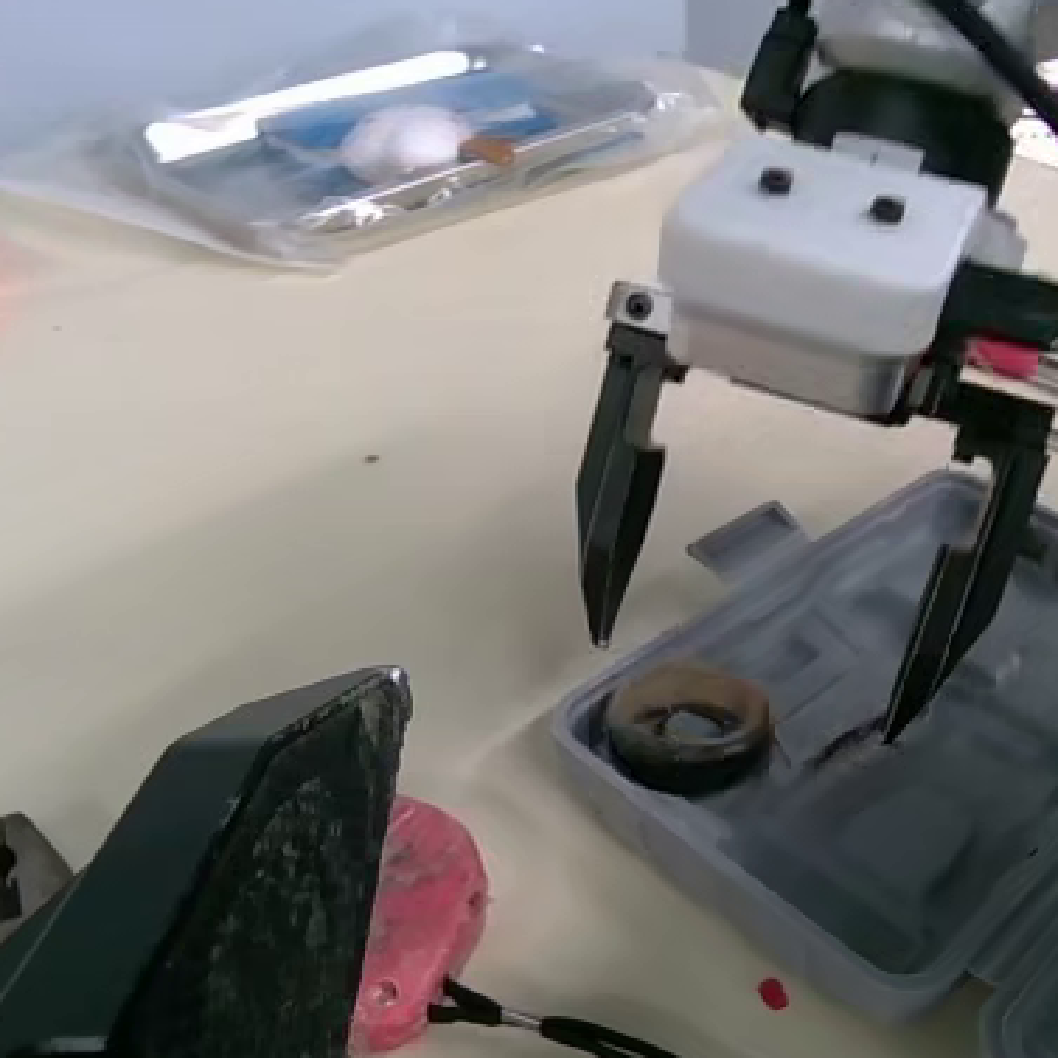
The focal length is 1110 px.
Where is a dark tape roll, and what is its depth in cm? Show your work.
Location: (688, 728)
Edge pixels: (607, 728), (770, 728)
Size in the image = 770 - 607 = 163 px
Physical size ≈ 4.1 cm
Depth = focal length · physical size / size in the image = 1110 · 4.1 / 163 = 27.9 cm
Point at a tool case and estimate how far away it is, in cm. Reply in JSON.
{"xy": [1011, 848], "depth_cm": 25.9}
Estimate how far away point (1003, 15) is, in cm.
21.3
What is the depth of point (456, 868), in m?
0.238
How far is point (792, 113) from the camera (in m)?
0.237
